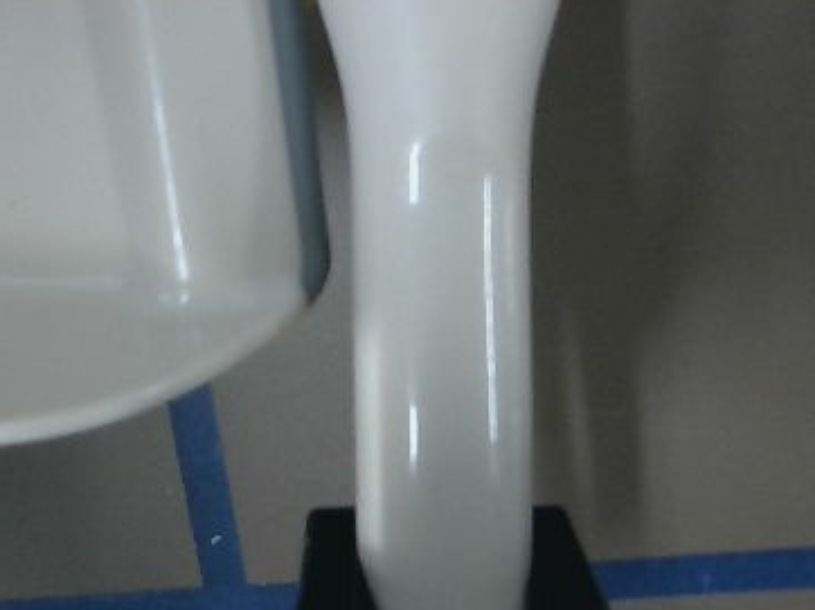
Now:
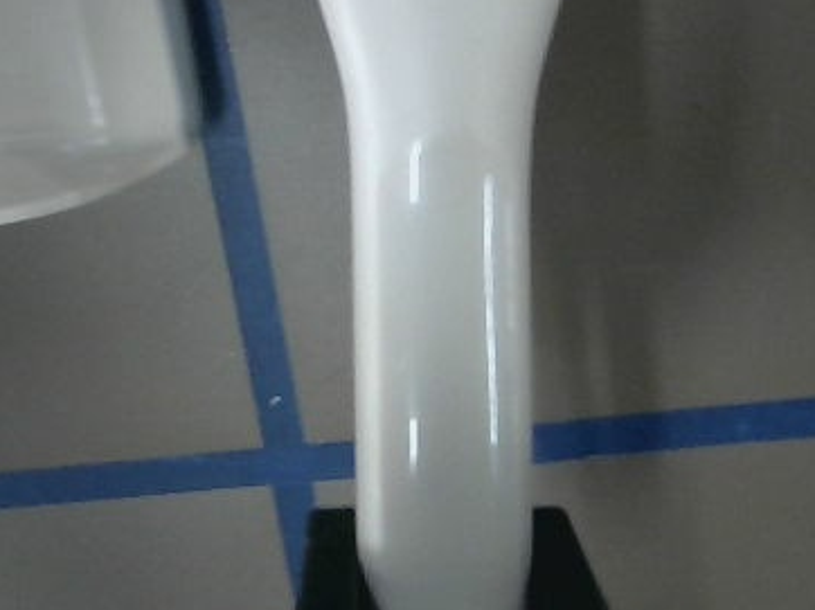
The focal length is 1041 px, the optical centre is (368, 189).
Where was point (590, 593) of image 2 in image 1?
on the gripper
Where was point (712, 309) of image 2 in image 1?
[675, 456]
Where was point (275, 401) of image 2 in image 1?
[216, 540]
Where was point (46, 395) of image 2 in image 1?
out of view
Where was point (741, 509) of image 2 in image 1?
out of view
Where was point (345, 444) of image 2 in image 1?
[290, 586]
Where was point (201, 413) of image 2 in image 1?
[138, 550]
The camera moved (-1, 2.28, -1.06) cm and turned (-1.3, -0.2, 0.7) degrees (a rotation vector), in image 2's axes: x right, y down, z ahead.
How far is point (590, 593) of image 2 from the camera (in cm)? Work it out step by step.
In image 1: it moves with the camera, so can't triangulate
Depth ≈ 13.0 cm
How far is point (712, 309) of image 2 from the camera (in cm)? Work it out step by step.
In image 1: (675, 456)
Lens distortion: small
Corrected for the turn = (675, 456) rotated by (1.3, 0.2, -0.7) degrees = (680, 427)
Shift in y = 427 − 309 = 118 px
Pixels from centre = 427 − 189 = 238 px
Depth = (focal length × move down − pixels from centre × move ahead) / shift = (1041 × 2.28 − 238 × (-1.06)) / 118 = (2373.48 − (-252.28)) / 118 = 2625.76 / 118 = 22.3 cm
